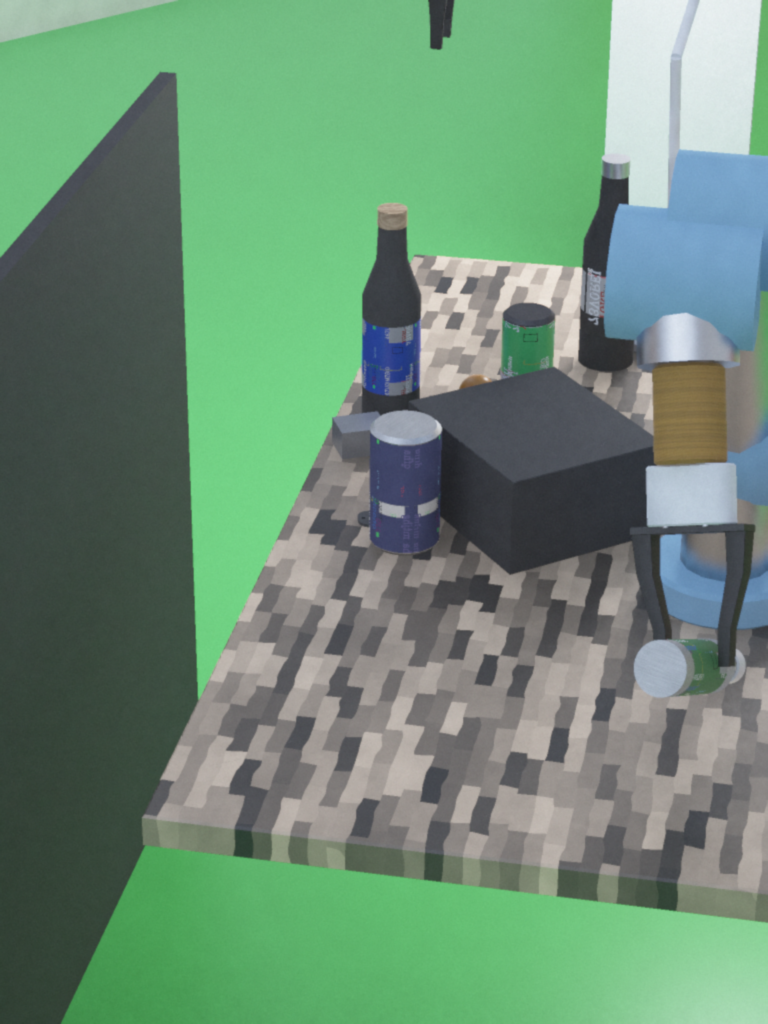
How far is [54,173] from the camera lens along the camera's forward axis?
520.9 cm

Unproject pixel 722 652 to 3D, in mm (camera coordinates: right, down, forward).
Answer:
(264, 110, 1945)

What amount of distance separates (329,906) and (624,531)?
88.2 centimetres

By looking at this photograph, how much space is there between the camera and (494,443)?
231.2cm

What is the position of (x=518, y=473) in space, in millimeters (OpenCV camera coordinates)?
(122, -35, 2260)

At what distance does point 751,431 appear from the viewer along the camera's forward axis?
6.959 ft

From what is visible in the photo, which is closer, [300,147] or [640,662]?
[640,662]

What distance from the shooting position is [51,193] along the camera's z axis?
510.9 centimetres

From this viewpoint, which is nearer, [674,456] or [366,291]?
[674,456]

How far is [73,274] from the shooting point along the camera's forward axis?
8.545 feet

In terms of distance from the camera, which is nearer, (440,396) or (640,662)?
(640,662)

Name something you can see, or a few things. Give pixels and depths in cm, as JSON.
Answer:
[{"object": "block", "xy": [353, 434], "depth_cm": 248.3}, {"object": "box", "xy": [539, 468], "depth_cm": 226.9}]

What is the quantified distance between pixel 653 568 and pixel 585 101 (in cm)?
378.6

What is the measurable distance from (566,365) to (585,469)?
1.402 feet

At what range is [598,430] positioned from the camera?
233.7 centimetres

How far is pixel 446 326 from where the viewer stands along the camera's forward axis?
2.778m

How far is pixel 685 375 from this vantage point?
6.383ft

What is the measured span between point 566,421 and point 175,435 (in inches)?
33.41
